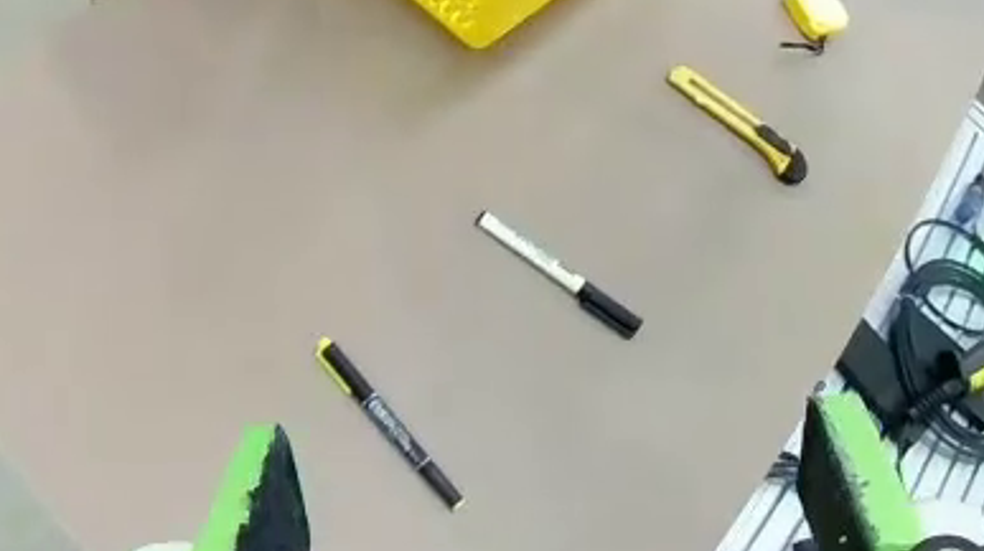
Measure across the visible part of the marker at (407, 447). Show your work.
Physical span ~ 13.0 cm
Edge pixels: (319, 344), (456, 504)
Apparent span = sqrt((456 - 319)**2 + (504 - 344)**2) = 211 px
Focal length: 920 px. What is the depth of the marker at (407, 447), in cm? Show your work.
Distance = focal length * physical span / apparent span = 920 * 13.0 / 211 = 56.7 cm
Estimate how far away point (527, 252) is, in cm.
64.0
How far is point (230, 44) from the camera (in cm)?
67.3
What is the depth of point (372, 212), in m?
0.628
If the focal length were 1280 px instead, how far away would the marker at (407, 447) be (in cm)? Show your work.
Distance = focal length * physical span / apparent span = 1280 * 13.0 / 211 = 78.9 cm
